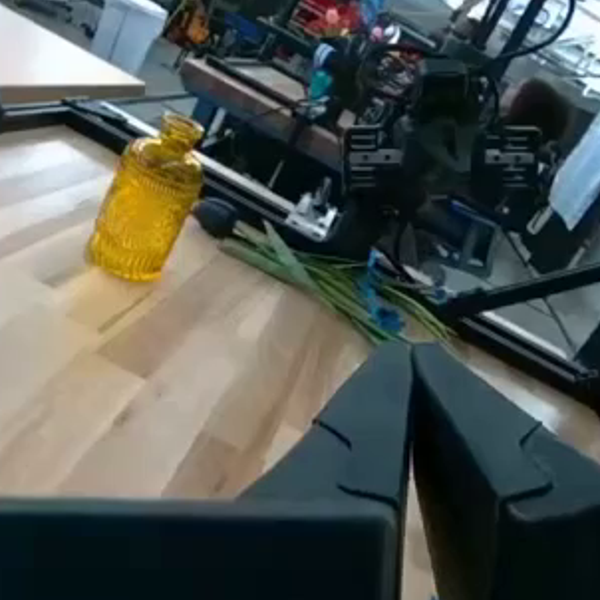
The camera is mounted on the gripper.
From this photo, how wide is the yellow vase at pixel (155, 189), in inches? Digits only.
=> 2.3
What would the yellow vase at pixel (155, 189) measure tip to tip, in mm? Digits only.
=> 133
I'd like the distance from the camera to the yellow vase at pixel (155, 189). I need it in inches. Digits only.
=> 19.2
